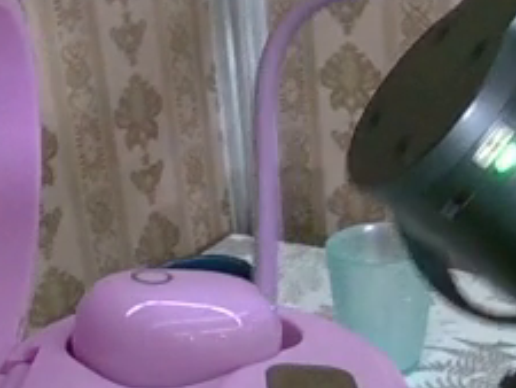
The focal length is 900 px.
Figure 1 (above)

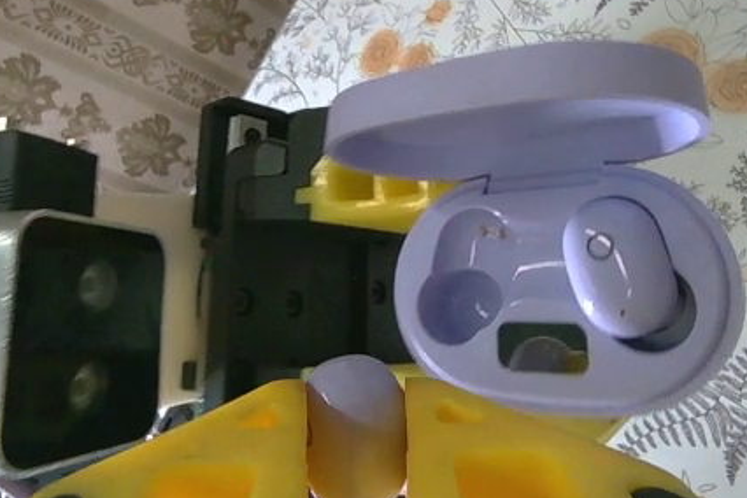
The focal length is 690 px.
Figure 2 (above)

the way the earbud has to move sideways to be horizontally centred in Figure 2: left.
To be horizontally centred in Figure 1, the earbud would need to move right.
